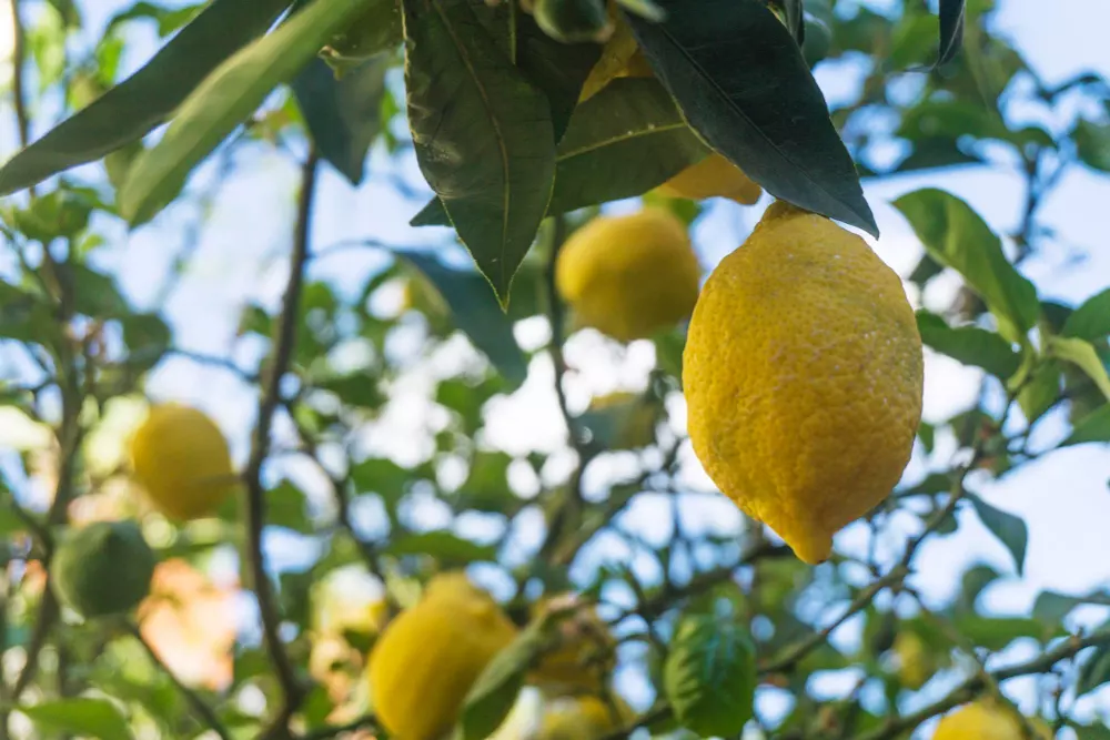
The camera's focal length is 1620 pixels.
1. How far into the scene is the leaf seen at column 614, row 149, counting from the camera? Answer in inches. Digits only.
20.1
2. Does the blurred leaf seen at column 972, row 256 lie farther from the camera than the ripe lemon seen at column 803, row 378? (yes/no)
yes
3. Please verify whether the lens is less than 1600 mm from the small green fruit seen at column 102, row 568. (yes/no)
yes
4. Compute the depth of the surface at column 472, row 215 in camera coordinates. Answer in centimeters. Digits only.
46.9
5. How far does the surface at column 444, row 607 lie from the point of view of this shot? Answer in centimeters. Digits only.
72.7
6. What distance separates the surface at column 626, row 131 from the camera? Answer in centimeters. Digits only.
50.9
